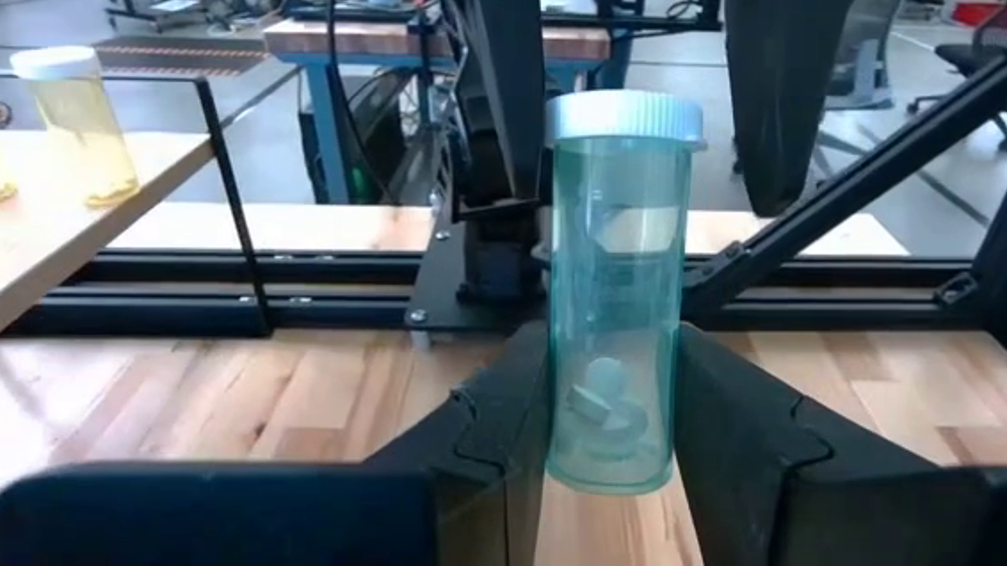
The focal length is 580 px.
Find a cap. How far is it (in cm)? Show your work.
Location: (598, 113)
Opposite edges: (546, 117), (701, 120)
Size in the image = √((701 − 546)² + (120 − 117)²) = 155 px
True size ≈ 2.5 cm
Distance from the camera = focal length × true size / size in the image = 580 × 2.5 / 155 = 9.4 cm
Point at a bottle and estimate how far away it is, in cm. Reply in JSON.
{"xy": [59, 70], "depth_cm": 23.1}
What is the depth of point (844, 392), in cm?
36.7
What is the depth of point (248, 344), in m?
0.391
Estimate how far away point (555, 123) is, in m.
0.094
